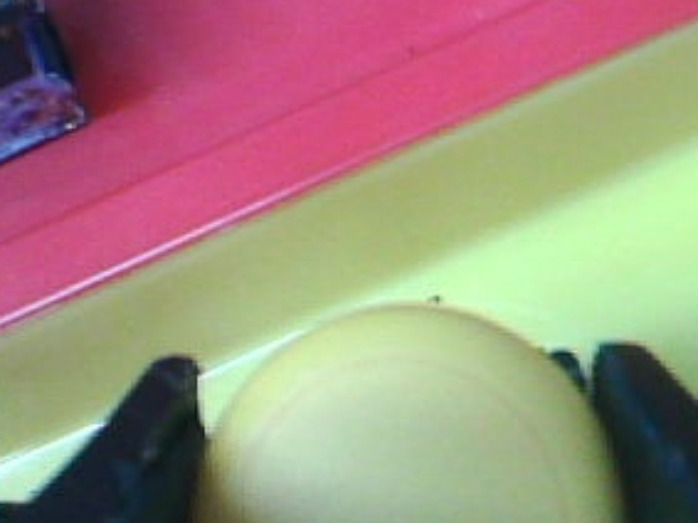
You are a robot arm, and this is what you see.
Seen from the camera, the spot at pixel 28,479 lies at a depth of 22.0 cm.
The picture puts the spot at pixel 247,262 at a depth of 20.2 cm.
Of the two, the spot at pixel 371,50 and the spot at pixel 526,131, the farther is the spot at pixel 371,50.
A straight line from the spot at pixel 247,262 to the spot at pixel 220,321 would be 1.6 cm long.
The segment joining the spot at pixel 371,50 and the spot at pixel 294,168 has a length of 4.6 cm.
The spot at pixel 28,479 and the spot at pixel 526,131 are 10.5 cm apart.
